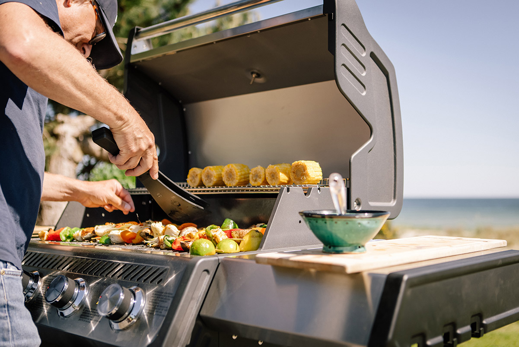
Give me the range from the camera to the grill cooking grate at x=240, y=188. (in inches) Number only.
53.7
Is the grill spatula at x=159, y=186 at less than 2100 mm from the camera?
yes
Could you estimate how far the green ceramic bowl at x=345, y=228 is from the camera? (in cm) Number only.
93.7
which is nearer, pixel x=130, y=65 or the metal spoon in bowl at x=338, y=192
metal spoon in bowl at x=338, y=192
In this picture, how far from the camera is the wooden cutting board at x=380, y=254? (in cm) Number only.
96.6
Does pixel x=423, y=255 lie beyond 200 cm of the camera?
no
